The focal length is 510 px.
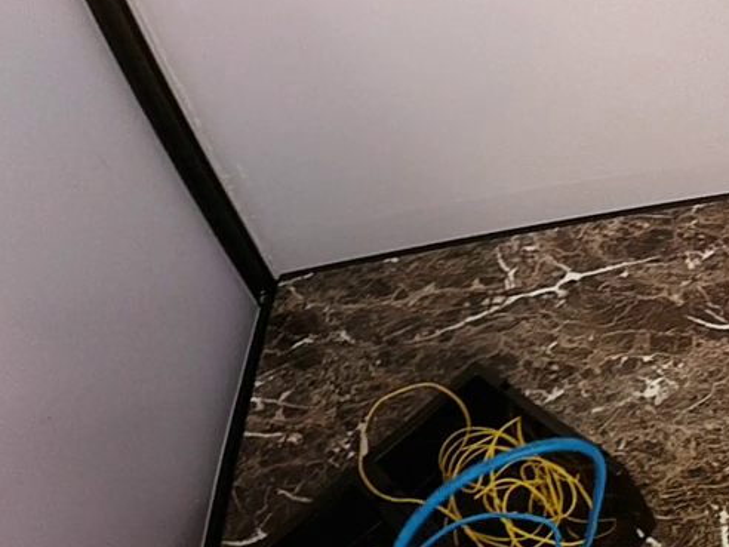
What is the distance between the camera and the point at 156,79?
497 mm

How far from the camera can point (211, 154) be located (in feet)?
1.912

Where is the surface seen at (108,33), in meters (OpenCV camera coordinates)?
(-0.269, -0.255, 0.450)

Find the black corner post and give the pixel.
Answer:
(169, 135)

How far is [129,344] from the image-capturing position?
0.439 metres

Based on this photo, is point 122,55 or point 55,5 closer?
point 55,5

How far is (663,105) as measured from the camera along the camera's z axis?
0.488 meters

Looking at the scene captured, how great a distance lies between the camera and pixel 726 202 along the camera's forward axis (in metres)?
0.513

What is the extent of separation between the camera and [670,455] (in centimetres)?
33.8

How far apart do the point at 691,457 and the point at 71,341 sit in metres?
0.512

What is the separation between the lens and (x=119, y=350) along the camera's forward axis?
424mm

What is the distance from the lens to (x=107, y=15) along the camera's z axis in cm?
43.7

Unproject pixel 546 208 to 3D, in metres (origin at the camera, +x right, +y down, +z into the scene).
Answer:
(0.223, -0.082, 0.596)

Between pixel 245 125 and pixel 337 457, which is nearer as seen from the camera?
pixel 337 457

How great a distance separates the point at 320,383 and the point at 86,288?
250 mm

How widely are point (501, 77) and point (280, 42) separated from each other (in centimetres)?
23.2

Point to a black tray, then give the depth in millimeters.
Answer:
(628, 513), 282 millimeters

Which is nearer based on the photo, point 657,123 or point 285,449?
point 285,449

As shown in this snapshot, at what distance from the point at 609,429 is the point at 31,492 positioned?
1.493 feet

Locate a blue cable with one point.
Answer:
(554, 445)
